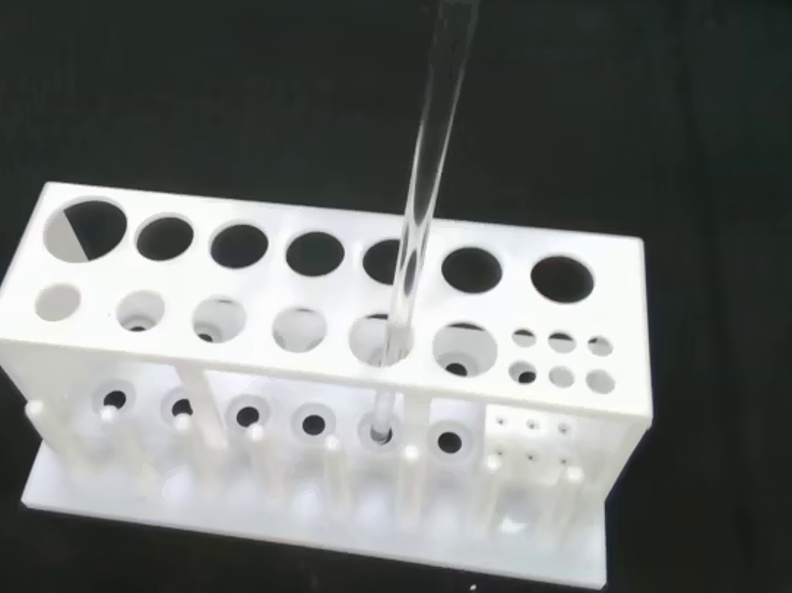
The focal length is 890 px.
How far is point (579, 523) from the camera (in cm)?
34.6
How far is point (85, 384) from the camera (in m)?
0.383
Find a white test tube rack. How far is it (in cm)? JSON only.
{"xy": [199, 392], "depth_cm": 32.4}
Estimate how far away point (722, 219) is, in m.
0.433
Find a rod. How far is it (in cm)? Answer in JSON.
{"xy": [456, 19], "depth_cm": 19.5}
